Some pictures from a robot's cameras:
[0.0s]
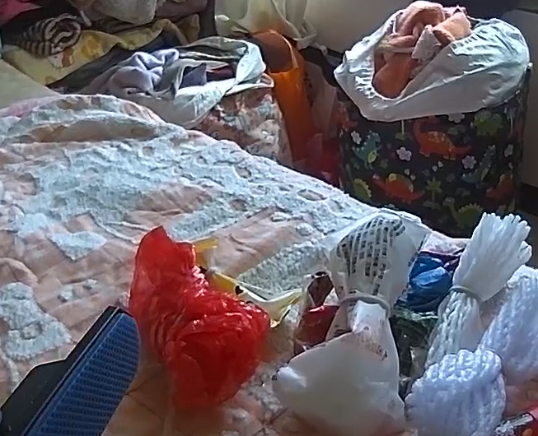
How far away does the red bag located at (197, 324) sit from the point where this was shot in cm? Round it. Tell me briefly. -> Around 27 cm.
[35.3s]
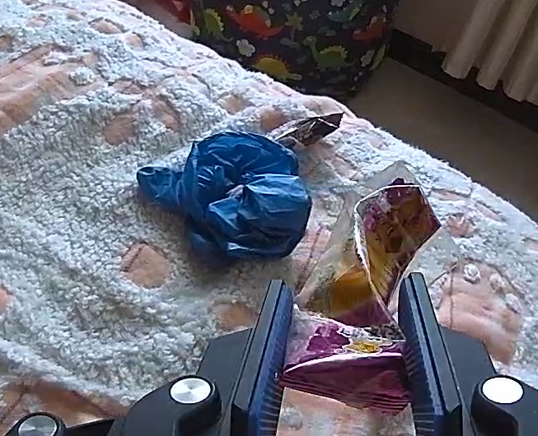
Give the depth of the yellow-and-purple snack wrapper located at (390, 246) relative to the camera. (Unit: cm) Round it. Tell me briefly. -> Roughly 14 cm from the viewpoint.
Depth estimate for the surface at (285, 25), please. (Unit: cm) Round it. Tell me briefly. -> 106 cm.
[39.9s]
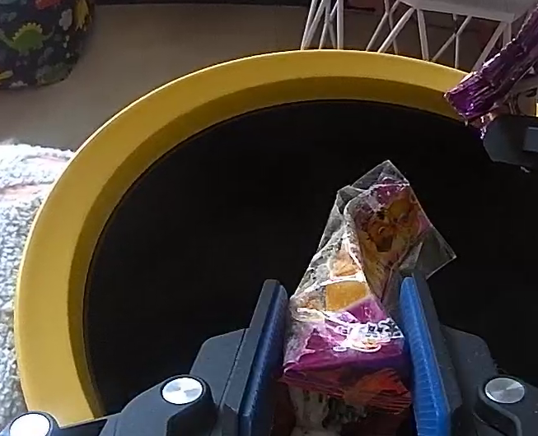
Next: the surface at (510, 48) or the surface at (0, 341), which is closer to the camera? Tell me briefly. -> Closer: the surface at (510, 48)
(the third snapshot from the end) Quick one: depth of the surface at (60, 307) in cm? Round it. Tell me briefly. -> 36 cm from the camera.
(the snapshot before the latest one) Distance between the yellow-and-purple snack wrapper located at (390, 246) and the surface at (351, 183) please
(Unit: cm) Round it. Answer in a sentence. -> They're about 15 cm apart.
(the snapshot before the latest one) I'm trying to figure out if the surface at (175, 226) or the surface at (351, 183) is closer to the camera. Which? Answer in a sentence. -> The surface at (175, 226) is closest.
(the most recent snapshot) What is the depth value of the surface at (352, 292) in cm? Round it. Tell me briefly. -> 12 cm, roughly.
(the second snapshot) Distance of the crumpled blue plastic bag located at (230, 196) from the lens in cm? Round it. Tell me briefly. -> 24 cm, roughly.
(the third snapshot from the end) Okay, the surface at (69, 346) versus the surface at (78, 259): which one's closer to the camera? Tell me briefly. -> the surface at (69, 346)
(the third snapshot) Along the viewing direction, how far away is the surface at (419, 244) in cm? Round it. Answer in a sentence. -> I'd estimate 15 cm.
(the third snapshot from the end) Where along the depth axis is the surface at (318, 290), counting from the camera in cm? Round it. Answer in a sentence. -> That's 35 cm.
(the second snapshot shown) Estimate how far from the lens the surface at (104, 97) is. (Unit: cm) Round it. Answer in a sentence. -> That's 27 cm.
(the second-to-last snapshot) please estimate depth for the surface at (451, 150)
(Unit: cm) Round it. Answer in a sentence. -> It's about 120 cm away.
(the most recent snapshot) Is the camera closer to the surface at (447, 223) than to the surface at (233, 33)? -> yes
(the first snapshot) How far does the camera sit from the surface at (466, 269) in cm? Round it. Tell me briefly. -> Roughly 34 cm from the viewpoint.
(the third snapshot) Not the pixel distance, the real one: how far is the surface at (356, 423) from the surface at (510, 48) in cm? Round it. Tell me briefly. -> About 26 cm apart.
